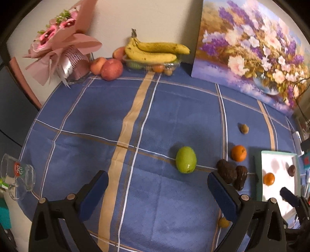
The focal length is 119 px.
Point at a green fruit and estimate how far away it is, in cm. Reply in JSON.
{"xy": [186, 162], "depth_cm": 19.8}
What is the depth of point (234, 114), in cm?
28.4
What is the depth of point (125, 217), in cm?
17.6
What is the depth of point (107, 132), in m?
0.25
